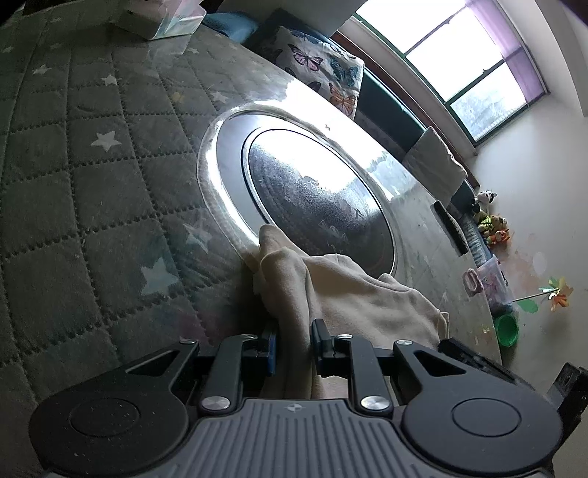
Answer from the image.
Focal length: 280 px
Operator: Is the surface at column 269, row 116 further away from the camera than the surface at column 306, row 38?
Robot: nope
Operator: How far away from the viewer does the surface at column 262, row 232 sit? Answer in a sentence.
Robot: Looking through the camera, the surface at column 262, row 232 is about 19.6 cm away.
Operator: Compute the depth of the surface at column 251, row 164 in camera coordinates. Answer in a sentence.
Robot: The distance between the lens and the surface at column 251, row 164 is 25.1 cm.
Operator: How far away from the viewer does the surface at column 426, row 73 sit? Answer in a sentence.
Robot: From the viewpoint of this photo, the surface at column 426, row 73 is 200.4 cm away.
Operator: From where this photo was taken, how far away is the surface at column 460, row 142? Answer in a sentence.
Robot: The estimated depth of the surface at column 460, row 142 from the camera is 240.1 cm.
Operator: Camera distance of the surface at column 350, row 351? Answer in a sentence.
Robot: The distance from the camera to the surface at column 350, row 351 is 9.4 cm.
